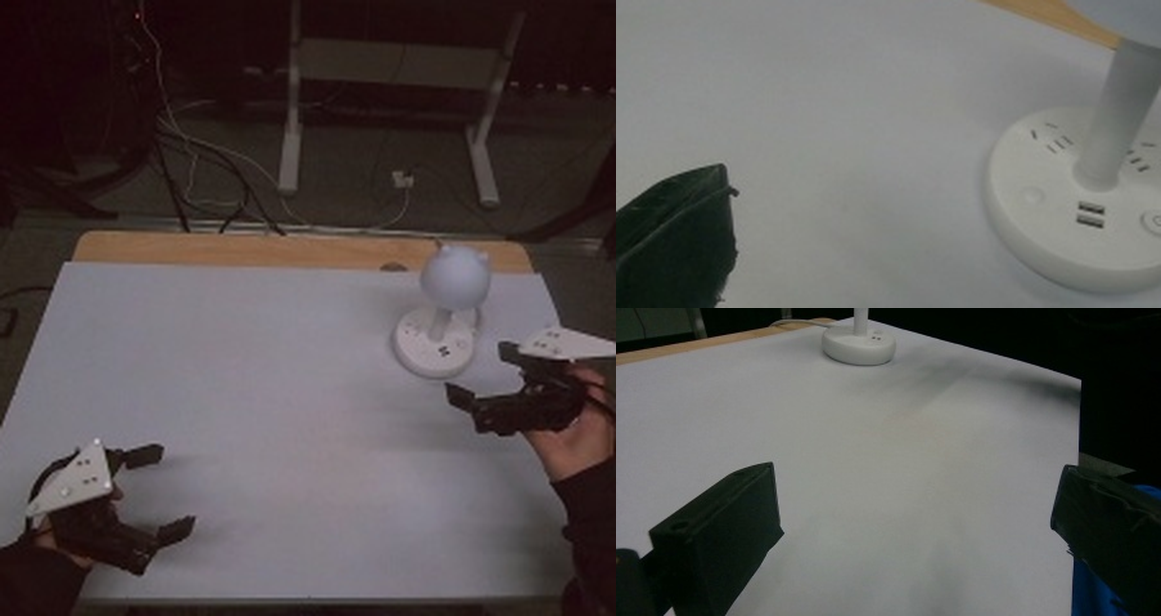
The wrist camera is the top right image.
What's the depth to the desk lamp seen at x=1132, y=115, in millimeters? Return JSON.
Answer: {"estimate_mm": 202}
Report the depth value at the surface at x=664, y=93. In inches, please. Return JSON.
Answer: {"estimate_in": 14.4}
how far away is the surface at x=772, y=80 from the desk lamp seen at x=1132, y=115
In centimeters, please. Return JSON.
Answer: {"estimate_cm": 26.5}
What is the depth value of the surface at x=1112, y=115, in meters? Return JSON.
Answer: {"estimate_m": 0.207}
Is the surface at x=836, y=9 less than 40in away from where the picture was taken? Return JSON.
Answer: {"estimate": true}
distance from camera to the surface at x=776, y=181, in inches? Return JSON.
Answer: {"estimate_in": 11.8}
